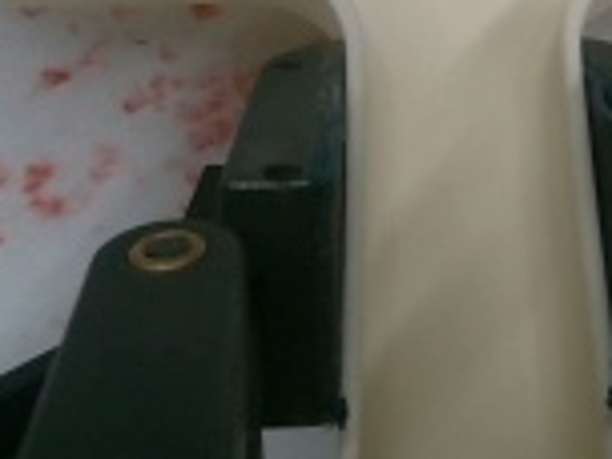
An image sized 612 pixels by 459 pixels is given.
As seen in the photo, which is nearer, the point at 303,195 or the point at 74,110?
the point at 303,195

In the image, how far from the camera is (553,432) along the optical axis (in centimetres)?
9.8

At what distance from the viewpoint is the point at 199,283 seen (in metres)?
0.071

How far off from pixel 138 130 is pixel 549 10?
6.2cm

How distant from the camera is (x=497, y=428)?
0.325 ft

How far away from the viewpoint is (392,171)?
0.347 feet

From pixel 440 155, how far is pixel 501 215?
0.034ft

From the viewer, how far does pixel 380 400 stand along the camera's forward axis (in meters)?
0.102

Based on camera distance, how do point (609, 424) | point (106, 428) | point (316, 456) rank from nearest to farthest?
point (106, 428)
point (609, 424)
point (316, 456)

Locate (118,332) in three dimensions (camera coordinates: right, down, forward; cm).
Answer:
(-1.3, 0.7, 6.6)

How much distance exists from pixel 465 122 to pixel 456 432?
37 mm

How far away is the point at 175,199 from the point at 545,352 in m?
0.059

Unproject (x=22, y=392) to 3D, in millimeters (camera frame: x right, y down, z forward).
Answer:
(-22, 13, 73)

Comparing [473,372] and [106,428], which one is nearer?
[106,428]

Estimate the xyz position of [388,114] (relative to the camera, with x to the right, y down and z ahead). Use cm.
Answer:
(1.0, -1.4, 10.7)

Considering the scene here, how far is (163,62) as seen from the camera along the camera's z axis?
0.133 metres

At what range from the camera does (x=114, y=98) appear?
0.134 meters

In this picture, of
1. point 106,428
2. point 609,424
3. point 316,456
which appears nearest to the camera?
point 106,428

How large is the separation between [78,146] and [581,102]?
0.076 m

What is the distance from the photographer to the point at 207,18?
132mm

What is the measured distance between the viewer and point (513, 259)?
0.337 ft

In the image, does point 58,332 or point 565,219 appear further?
point 58,332
